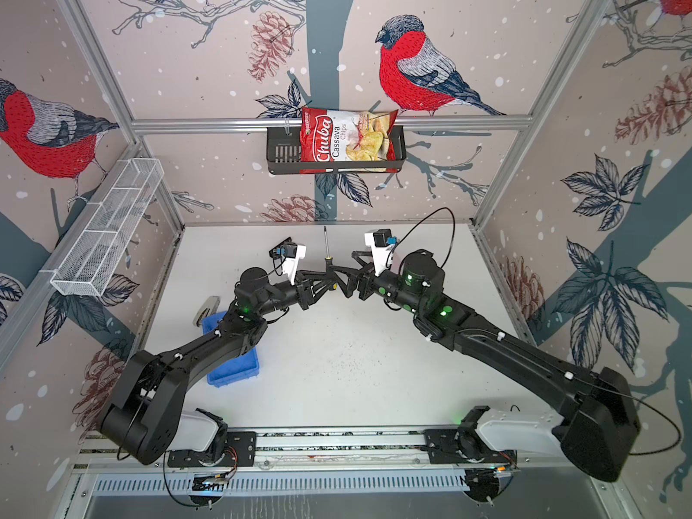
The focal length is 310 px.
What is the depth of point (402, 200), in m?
1.207
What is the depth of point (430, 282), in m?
0.542
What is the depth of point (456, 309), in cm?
57.1
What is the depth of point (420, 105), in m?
0.937
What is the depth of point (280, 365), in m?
0.883
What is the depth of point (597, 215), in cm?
73.7
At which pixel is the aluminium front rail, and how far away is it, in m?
(408, 450), 0.759 m
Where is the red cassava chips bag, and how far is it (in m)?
(327, 136), 0.892 m
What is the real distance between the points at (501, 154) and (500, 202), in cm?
18.9
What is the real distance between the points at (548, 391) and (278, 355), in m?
0.633
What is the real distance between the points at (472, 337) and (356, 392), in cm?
41.5
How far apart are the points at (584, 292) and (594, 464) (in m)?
0.507
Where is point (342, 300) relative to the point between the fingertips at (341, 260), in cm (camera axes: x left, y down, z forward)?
0.3, 8.2, -6.1
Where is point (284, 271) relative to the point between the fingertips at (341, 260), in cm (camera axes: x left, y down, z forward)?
13.0, 2.5, -2.1
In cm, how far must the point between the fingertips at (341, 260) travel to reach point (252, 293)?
22.5
